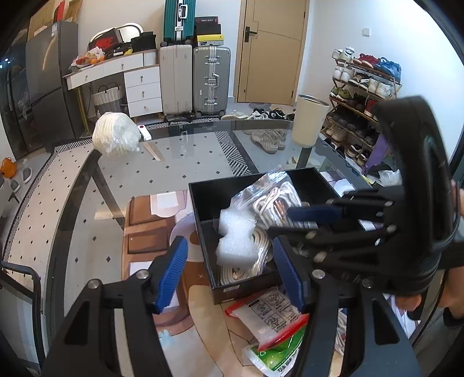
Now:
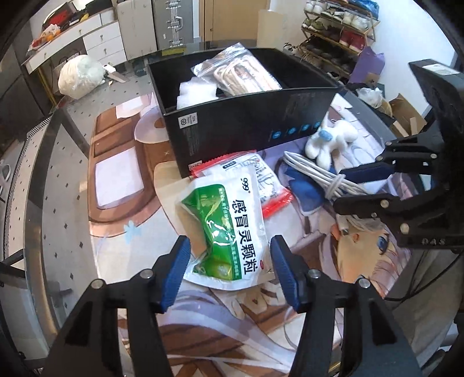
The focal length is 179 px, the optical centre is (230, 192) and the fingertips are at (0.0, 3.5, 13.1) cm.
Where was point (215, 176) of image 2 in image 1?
[246, 321]
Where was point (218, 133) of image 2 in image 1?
[251, 287]
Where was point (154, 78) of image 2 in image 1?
[194, 200]
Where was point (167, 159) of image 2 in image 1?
[201, 283]
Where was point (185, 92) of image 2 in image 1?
[226, 230]
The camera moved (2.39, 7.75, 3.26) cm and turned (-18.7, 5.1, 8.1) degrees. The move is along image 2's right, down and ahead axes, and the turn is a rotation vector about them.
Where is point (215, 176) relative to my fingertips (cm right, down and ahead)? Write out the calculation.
Match in image 1: (246, 321)
Lens distortion: too large to triangulate
Depth by eye ≈ 13.0 cm
Right of the camera = (x - centre x) * depth / focal length = (215 - 230) * 13.0 / 179 = -1.1 cm
Down from the camera = (y - centre y) * depth / focal length = (176 - 192) * 13.0 / 179 = -1.2 cm
Offset = (right, down, depth) - fingertips = (-1.1, -1.2, 13.0) - (0.0, 3.5, 13.1) = (-1.1, -4.7, -0.1) cm
Between the fingers? no
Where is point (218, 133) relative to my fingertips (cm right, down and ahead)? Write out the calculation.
Match in image 1: (251, 287)
Lens distortion: too large to triangulate
Depth by eye ≈ 13.1 cm
Right of the camera ≈ -0.9 cm
Down from the camera ≈ -4.5 cm
Offset = (right, down, depth) - fingertips = (-0.9, -4.5, 13.1) - (0.0, 3.5, 13.1) = (-0.9, -8.0, 0.0) cm
Between the fingers? no
